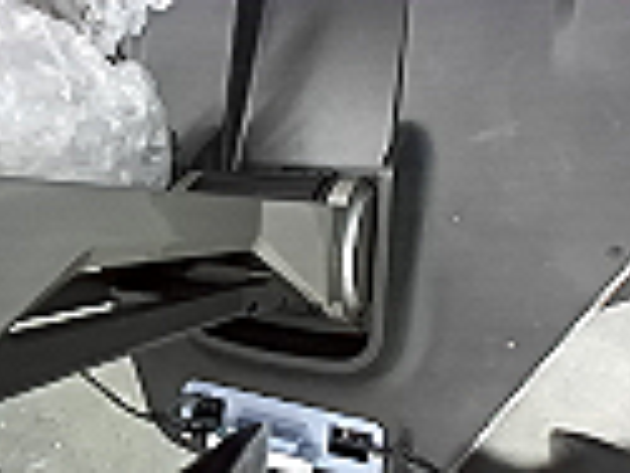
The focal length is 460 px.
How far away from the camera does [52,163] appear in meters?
0.30

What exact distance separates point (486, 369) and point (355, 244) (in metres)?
0.15

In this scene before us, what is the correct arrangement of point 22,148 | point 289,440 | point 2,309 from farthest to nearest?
point 289,440, point 22,148, point 2,309

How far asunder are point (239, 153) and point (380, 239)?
0.732 ft

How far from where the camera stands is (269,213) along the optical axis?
0.29m

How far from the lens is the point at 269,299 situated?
0.942 feet

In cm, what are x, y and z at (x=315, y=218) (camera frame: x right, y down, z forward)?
(0.0, -1.2, 31.0)

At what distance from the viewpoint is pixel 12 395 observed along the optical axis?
0.547 feet

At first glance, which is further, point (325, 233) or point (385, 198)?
point (385, 198)

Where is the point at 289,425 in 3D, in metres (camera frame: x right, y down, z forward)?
(-0.023, 0.177, 0.429)

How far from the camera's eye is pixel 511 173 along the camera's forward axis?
1.170 ft

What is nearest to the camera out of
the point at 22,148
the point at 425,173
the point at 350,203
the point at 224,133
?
the point at 22,148

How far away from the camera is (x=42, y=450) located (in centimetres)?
104.8

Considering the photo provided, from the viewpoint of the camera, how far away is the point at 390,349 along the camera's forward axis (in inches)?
14.83

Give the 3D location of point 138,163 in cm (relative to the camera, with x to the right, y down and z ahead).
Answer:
(-14.8, -6.2, 39.7)

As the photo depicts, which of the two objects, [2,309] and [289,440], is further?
[289,440]

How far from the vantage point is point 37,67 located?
0.28 meters

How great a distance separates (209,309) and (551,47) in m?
0.33

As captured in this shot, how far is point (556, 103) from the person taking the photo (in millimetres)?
346

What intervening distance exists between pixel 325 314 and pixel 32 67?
0.25 metres

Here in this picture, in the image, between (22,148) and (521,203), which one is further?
(521,203)

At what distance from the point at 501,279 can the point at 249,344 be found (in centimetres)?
23.5

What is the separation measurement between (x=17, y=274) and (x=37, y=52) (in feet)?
0.63
